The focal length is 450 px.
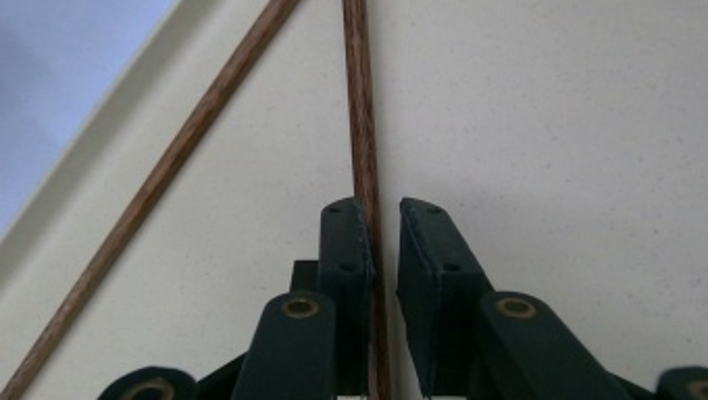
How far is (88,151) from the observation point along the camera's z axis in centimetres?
16.1

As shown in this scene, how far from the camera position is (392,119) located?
0.432ft

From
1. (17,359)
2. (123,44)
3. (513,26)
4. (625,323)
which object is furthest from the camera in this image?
(123,44)

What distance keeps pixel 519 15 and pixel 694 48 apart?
0.042 metres

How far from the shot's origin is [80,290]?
0.149m

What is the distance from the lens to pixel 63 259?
16.1cm

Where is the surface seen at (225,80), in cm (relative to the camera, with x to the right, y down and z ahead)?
(-4.2, -3.9, 14.7)

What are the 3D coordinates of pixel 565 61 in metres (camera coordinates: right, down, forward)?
(0.055, -0.036, 0.119)

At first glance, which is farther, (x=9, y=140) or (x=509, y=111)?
(x=9, y=140)

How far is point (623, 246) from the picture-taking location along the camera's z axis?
10.6cm

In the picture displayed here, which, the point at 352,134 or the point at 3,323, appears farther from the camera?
the point at 3,323

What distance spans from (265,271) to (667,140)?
0.109 m

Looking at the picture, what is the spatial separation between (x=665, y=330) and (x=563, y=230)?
0.029 metres

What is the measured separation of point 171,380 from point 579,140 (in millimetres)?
105

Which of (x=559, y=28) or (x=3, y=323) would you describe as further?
(x=3, y=323)

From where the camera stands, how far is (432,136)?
0.127 metres

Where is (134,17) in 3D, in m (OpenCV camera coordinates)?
(-0.089, -0.074, 0.181)

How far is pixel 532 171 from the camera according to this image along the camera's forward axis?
0.381 ft

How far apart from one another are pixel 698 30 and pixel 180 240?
15.4 centimetres

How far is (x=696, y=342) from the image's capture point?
97 millimetres

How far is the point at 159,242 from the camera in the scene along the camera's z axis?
14.9 cm

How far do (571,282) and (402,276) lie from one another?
45 millimetres

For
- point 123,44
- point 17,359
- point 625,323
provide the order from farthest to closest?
1. point 123,44
2. point 17,359
3. point 625,323
